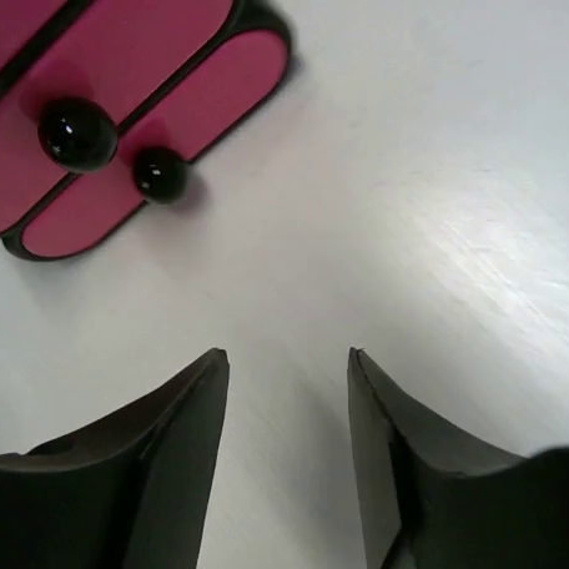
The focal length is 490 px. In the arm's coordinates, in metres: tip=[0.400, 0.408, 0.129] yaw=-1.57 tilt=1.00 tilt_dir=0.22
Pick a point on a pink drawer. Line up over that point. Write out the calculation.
Pink drawer: pixel (236, 77)
Where the gripper would land: (362, 355)
Gap right in the image ≈ -0.053 m
Gap up in the image ≈ 0.134 m
Image right, in the arm's axes = (cos(yaw), sin(yaw)) = (cos(-1.57), sin(-1.57)) = (0.001, -1.000)
Image up, in the arm's axes = (-sin(yaw), cos(yaw)) = (1.000, 0.001)
Move = gap right × image right + gap up × image up = -0.053 × (0.001, -1.000) + 0.134 × (1.000, 0.001) = (0.134, 0.053) m
Target = tip + move = (0.400, 0.408) + (0.134, 0.053) = (0.534, 0.461) m
Length of the move = √(0.134² + 0.053²) = 0.144 m
Already lined up (within 0.02 m)? 0.144 ≥ 0.02, so no
